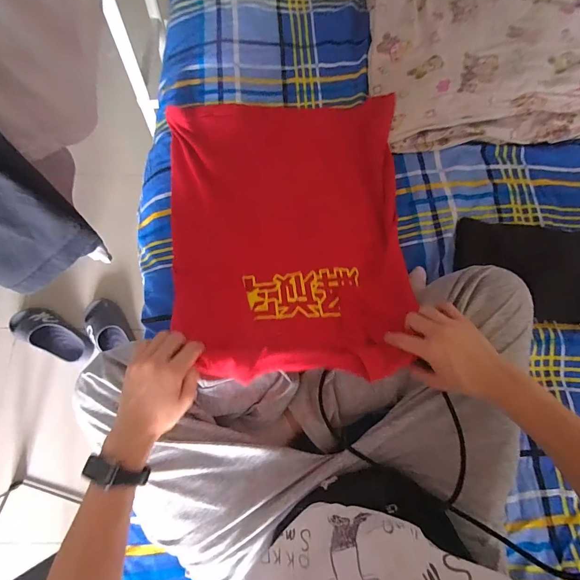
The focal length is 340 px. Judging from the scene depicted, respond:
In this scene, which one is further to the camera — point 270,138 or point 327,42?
point 327,42

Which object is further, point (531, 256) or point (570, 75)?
point (570, 75)

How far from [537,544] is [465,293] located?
38.6 centimetres

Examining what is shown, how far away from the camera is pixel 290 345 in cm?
48.2

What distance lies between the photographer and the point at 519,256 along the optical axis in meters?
0.61

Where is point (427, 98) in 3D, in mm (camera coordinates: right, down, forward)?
(273, -382, 671)

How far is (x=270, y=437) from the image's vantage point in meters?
0.53

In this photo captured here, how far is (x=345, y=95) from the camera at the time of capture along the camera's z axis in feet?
2.42

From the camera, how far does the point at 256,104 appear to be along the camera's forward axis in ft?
2.35

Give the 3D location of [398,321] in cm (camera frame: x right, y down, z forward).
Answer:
(15.8, 4.6, 48.8)

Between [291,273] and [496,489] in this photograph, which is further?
[291,273]

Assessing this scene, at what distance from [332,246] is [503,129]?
430mm

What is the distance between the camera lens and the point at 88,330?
3.378 ft

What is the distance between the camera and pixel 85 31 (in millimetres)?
473

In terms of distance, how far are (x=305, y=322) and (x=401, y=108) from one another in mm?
480

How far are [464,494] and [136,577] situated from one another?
0.47 metres

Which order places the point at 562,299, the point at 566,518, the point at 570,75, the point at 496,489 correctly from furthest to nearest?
the point at 570,75, the point at 562,299, the point at 566,518, the point at 496,489

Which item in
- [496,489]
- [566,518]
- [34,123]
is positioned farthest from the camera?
[566,518]

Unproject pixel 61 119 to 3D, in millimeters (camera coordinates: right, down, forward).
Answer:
(-250, -186, 369)

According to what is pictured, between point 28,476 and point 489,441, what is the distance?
3.954 ft

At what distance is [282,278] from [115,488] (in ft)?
1.21

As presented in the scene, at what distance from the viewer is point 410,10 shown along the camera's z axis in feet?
2.40

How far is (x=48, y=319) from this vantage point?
3.422ft
